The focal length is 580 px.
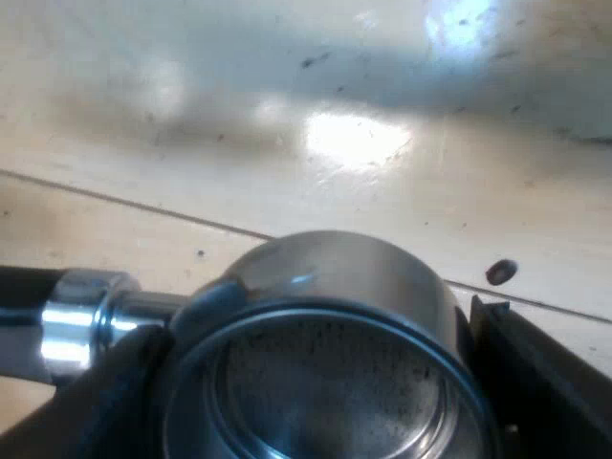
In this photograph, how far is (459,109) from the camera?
219 millimetres

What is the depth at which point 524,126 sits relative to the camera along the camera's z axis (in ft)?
0.700

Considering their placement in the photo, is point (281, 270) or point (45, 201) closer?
point (281, 270)

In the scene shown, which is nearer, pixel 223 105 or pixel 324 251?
pixel 324 251

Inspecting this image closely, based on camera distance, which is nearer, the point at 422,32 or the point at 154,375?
the point at 154,375

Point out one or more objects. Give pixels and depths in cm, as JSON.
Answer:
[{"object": "bean", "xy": [500, 272], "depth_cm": 23.7}]

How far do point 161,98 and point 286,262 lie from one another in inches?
6.98

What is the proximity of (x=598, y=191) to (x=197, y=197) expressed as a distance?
16.8 cm

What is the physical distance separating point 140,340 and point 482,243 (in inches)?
6.70

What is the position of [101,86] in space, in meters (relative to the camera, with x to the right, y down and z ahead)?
(-0.096, -0.070, 0.267)

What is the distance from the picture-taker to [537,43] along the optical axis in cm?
20.2

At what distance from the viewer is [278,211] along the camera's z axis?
26.1 centimetres

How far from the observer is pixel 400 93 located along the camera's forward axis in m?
0.224

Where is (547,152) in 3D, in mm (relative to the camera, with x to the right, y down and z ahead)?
(85, -32, 214)

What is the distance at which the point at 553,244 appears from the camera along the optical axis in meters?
0.226

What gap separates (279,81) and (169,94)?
0.173 ft

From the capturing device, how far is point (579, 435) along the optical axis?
0.252ft

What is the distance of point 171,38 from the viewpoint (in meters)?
0.247
